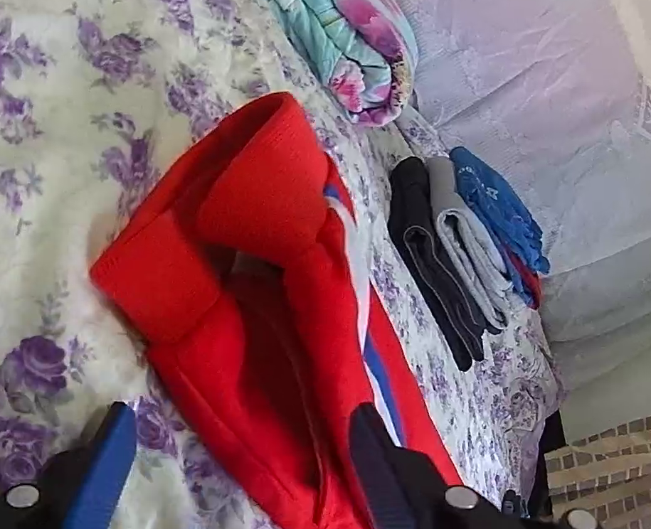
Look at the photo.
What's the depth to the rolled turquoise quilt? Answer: ~45.3 cm
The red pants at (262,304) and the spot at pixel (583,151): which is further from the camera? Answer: the spot at pixel (583,151)
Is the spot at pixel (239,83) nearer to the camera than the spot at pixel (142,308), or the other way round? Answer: the spot at pixel (142,308)
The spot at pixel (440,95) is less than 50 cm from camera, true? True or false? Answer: false
